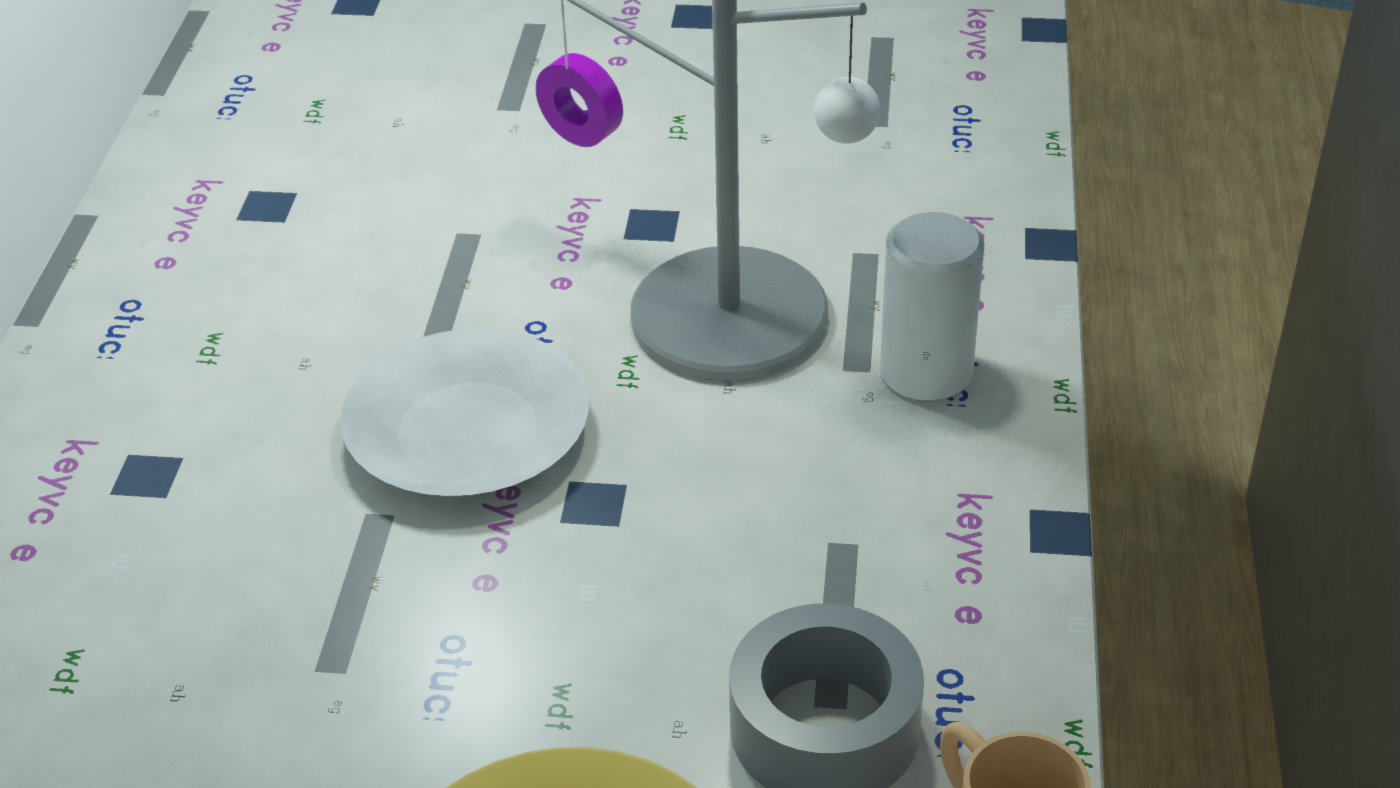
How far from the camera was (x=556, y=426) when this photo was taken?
1400mm

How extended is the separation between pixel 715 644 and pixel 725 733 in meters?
0.070

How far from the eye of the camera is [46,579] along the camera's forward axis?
1.318 m

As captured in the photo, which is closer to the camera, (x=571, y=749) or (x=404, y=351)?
(x=571, y=749)

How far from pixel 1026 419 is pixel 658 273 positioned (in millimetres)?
299

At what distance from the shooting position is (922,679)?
46.36 inches

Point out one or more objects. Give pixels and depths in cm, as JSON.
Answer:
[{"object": "plate", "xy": [464, 412], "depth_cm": 142.3}]

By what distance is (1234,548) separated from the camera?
2578mm

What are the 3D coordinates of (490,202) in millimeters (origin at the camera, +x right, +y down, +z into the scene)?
(-166, -152, 1614)

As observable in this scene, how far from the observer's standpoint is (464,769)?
119.6cm

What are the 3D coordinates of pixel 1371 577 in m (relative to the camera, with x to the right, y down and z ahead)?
(0.639, 0.175, 1.936)

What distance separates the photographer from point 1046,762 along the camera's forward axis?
3.655 ft

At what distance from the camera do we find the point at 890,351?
1.412m

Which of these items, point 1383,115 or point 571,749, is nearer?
point 571,749

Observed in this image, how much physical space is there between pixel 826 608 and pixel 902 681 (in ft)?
0.232

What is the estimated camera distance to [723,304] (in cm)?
148.2

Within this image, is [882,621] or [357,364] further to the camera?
[357,364]

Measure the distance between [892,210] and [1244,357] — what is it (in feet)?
4.598
